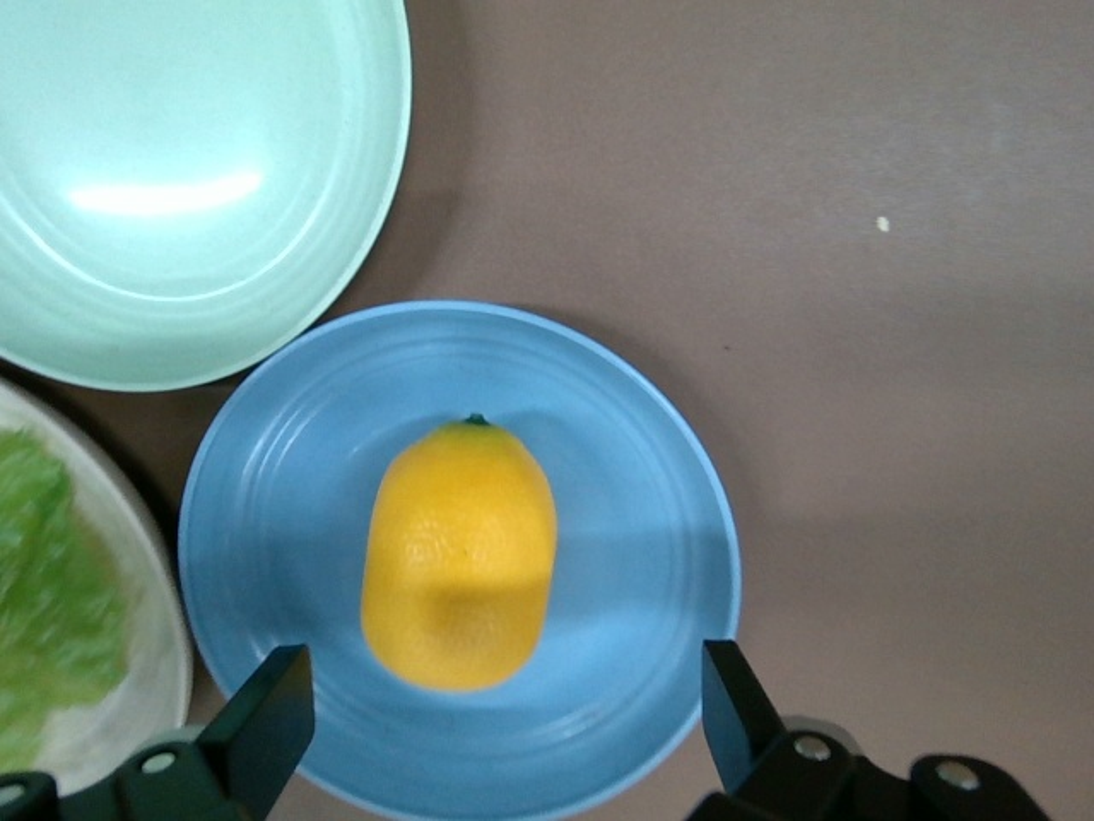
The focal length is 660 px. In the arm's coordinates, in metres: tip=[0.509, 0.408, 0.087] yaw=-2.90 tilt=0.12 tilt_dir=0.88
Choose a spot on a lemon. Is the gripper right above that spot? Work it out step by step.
Lemon: at (458, 555)
Spot straight below the gripper: (523, 599)
Gap right in the picture ≈ -0.017 m
Gap up in the picture ≈ 0.014 m
Picture right, in the arm's axes = (cos(yaw), sin(yaw)) = (cos(-2.90), sin(-2.90)) = (-0.971, -0.239)
Picture up, in the arm's axes = (-sin(yaw), cos(yaw)) = (0.239, -0.971)
Move = gap right × picture right + gap up × picture up = -0.017 × (-0.971, -0.239) + 0.014 × (0.239, -0.971) = (0.020, -0.010) m
New position = tip + move = (0.509, 0.408) + (0.020, -0.010) = (0.529, 0.398) m
Distance to move = √(0.020² + (-0.010)²) = 0.022 m
Lined up (within 0.02 m)? 0.022 ≥ 0.02, so no
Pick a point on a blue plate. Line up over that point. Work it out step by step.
Blue plate: at (650, 515)
Spot straight below the gripper: (523, 599)
Gap right in the picture ≈ 0.039 m
Gap up in the picture ≈ 0.009 m
Picture right, in the arm's axes = (cos(yaw), sin(yaw)) = (cos(-2.90), sin(-2.90)) = (-0.971, -0.239)
Picture up, in the arm's axes = (-sin(yaw), cos(yaw)) = (0.239, -0.971)
Move = gap right × picture right + gap up × picture up = 0.039 × (-0.971, -0.239) + 0.009 × (0.239, -0.971) = (-0.036, -0.018) m
New position = tip + move = (0.509, 0.408) + (-0.036, -0.018) = (0.473, 0.390) m
Distance to move = √((-0.036)² + (-0.018)²) = 0.040 m
Lined up before moving (within 0.02 m)? 0.040 ≥ 0.02, so no
